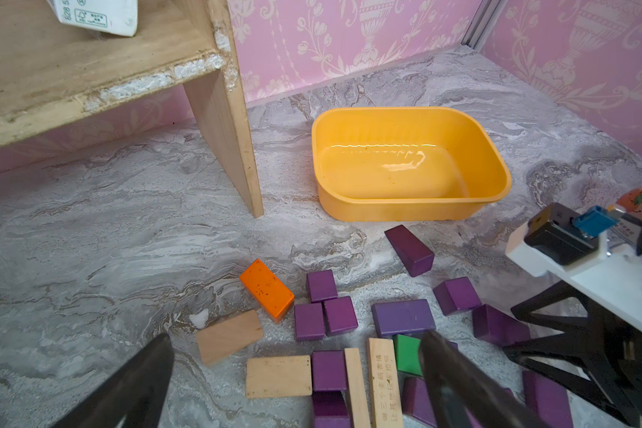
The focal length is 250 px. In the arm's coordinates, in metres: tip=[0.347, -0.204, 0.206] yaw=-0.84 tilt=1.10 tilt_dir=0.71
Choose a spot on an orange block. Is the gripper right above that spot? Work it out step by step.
Orange block: at (273, 294)
Spot straight below the gripper: (291, 373)
Error right in the picture ≈ -0.020 m
Error up in the picture ≈ 0.066 m
Picture right, in the arm's axes = (cos(yaw), sin(yaw)) = (cos(-0.84), sin(-0.84)) = (0.667, -0.745)
Picture up, in the arm's axes = (-sin(yaw), cos(yaw)) = (0.745, 0.667)
Move = error right * picture right + error up * picture up = -0.020 * (0.667, -0.745) + 0.066 * (0.745, 0.667) = (0.036, 0.059) m
Target = tip + move = (0.347, -0.204) + (0.036, 0.059) = (0.383, -0.145) m
Length of the move = sqrt(0.036^2 + 0.059^2) = 0.069 m
Lined up (within 0.02 m)? 0.069 >= 0.02, so no
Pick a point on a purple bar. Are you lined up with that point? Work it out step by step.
Purple bar: at (457, 298)
Spot straight below the gripper: (291, 373)
Error right in the picture ≈ 0.177 m
Error up in the picture ≈ 0.061 m
Picture right, in the arm's axes = (cos(yaw), sin(yaw)) = (cos(-0.84), sin(-0.84)) = (0.667, -0.745)
Picture up, in the arm's axes = (-sin(yaw), cos(yaw)) = (0.745, 0.667)
Move = error right * picture right + error up * picture up = 0.177 * (0.667, -0.745) + 0.061 * (0.745, 0.667) = (0.164, -0.091) m
Target = tip + move = (0.347, -0.204) + (0.164, -0.091) = (0.511, -0.295) m
Length of the move = sqrt(0.164^2 + (-0.091)^2) = 0.188 m
Lined up (within 0.02 m)? 0.188 >= 0.02, so no
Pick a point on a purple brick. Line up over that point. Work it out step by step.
Purple brick: at (415, 254)
Spot straight below the gripper: (291, 373)
Error right in the picture ≈ 0.149 m
Error up in the picture ≈ 0.112 m
Picture right, in the arm's axes = (cos(yaw), sin(yaw)) = (cos(-0.84), sin(-0.84)) = (0.667, -0.745)
Picture up, in the arm's axes = (-sin(yaw), cos(yaw)) = (0.745, 0.667)
Move = error right * picture right + error up * picture up = 0.149 * (0.667, -0.745) + 0.112 * (0.745, 0.667) = (0.183, -0.036) m
Target = tip + move = (0.347, -0.204) + (0.183, -0.036) = (0.530, -0.240) m
Length of the move = sqrt(0.183^2 + (-0.036)^2) = 0.187 m
Lined up to begin with (within 0.02 m)? 0.187 >= 0.02, so no
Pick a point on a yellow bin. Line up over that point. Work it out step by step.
Yellow bin: at (405, 164)
Spot straight below the gripper: (291, 373)
Error right in the picture ≈ 0.182 m
Error up in the picture ≈ 0.264 m
Picture right, in the arm's axes = (cos(yaw), sin(yaw)) = (cos(-0.84), sin(-0.84)) = (0.667, -0.745)
Picture up, in the arm's axes = (-sin(yaw), cos(yaw)) = (0.745, 0.667)
Move = error right * picture right + error up * picture up = 0.182 * (0.667, -0.745) + 0.264 * (0.745, 0.667) = (0.318, 0.040) m
Target = tip + move = (0.347, -0.204) + (0.318, 0.040) = (0.665, -0.164) m
Length of the move = sqrt(0.318^2 + 0.040^2) = 0.321 m
Lined up to begin with (within 0.02 m)? 0.321 >= 0.02, so no
